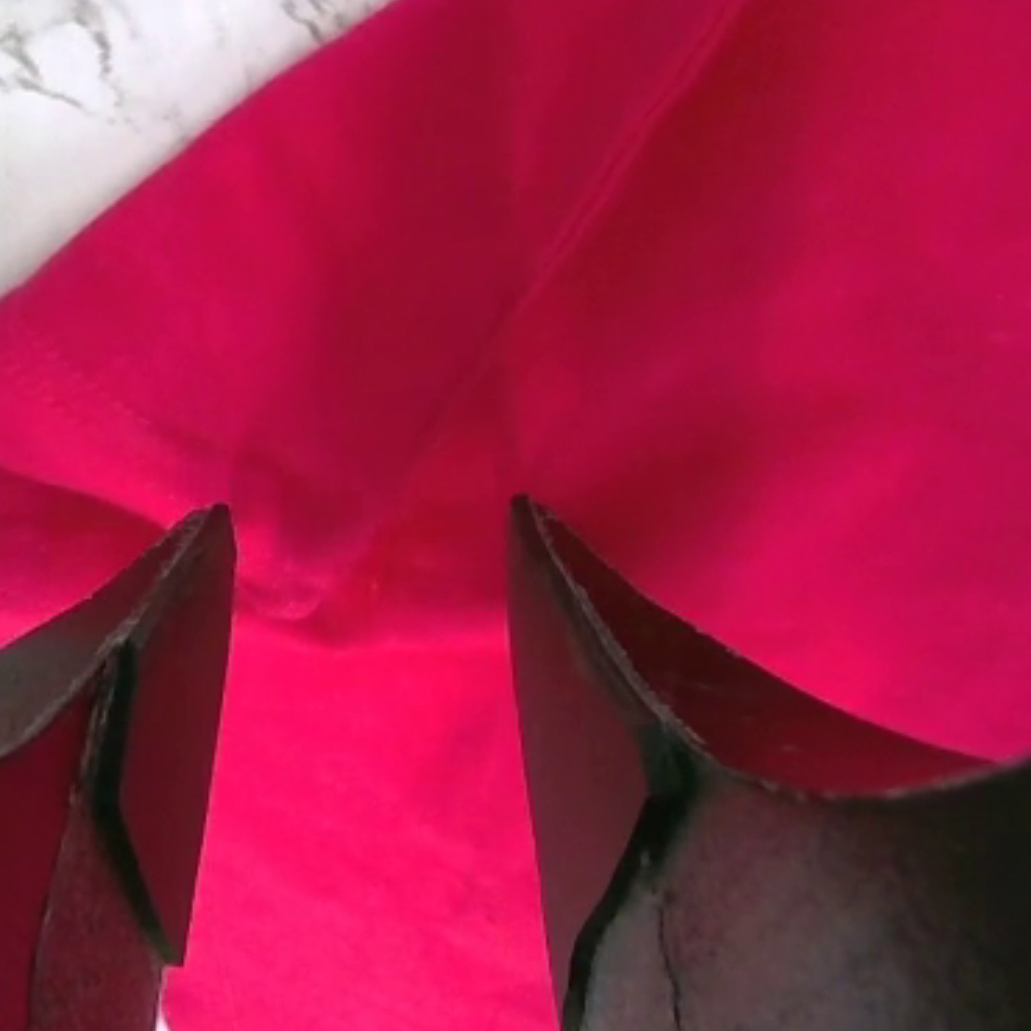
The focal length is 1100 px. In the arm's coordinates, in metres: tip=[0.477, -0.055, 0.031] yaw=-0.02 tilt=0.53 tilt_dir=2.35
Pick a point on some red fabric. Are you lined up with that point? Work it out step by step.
Red fabric: at (781, 213)
Going straight down, the gripper lands at: (376, 512)
Error right in the picture ≈ 0.045 m
Error up in the picture ≈ 0.049 m
Picture right, in the arm's axes = (cos(yaw), sin(yaw)) = (cos(-0.02), sin(-0.02)) = (1.000, -0.020)
Picture up, in the arm's axes = (-sin(yaw), cos(yaw)) = (0.020, 1.000)
Move = error right · picture right + error up · picture up = 0.045 · (1.000, -0.020) + 0.049 · (0.020, 1.000) = (0.046, 0.048) m
Target = tip + move = (0.477, -0.055) + (0.046, 0.048) = (0.523, -0.007) m
Length of the move = √(0.046² + 0.048²) = 0.066 m
Lined up (within 0.02 m)? 0.066 ≥ 0.02, so no
